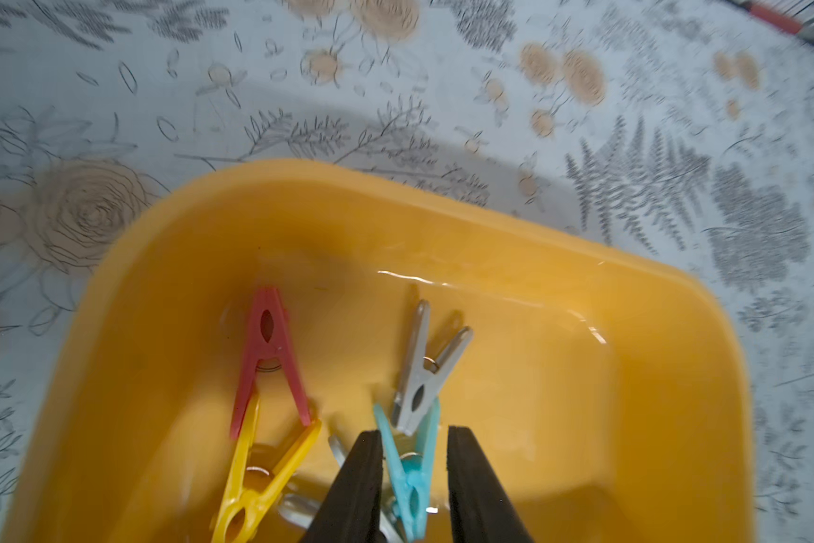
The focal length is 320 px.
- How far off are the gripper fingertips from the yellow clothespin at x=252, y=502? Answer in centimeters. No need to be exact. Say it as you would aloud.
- seven centimetres
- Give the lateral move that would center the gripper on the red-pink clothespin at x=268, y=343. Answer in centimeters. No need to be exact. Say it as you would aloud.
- six centimetres left
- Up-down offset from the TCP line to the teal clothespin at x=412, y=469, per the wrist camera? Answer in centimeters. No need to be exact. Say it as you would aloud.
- five centimetres down
